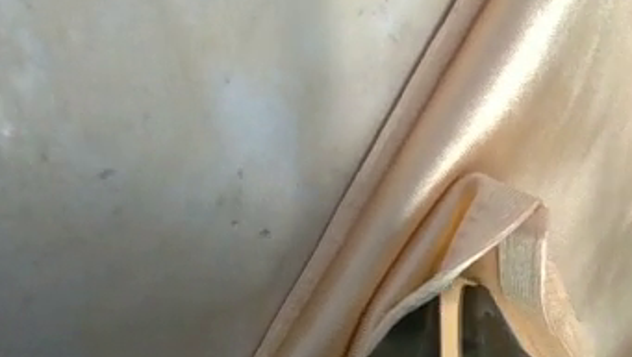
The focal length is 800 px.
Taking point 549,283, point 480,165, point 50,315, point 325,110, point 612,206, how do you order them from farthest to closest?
point 612,206, point 549,283, point 480,165, point 325,110, point 50,315

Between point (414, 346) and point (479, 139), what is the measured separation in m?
0.048

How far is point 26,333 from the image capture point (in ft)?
0.304

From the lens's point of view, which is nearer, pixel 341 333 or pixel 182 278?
pixel 182 278

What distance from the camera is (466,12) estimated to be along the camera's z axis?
14.1 cm

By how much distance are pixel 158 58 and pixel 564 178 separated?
11.6 cm

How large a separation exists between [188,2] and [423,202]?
0.056 metres

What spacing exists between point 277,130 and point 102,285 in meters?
0.031

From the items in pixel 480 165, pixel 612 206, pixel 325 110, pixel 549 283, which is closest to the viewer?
pixel 325 110

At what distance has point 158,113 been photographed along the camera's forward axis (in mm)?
98

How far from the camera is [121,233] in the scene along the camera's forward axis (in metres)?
0.099

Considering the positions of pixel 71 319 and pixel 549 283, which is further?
pixel 549 283

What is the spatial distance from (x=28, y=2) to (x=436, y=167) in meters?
0.072

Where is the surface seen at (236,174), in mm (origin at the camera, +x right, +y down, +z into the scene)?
(-10, 0, 110)

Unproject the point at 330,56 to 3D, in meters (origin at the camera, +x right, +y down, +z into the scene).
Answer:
(0.003, -0.018, 0.118)

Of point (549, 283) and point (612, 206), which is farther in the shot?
point (612, 206)

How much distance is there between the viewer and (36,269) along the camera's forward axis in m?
0.092

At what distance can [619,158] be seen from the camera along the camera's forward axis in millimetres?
205

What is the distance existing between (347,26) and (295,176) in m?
0.023

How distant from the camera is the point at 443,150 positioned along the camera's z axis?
0.445 feet

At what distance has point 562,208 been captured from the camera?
0.187 metres

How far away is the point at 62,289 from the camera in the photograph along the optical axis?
0.310 feet

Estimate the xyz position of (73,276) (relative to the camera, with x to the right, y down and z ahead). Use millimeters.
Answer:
(-27, 11, 95)
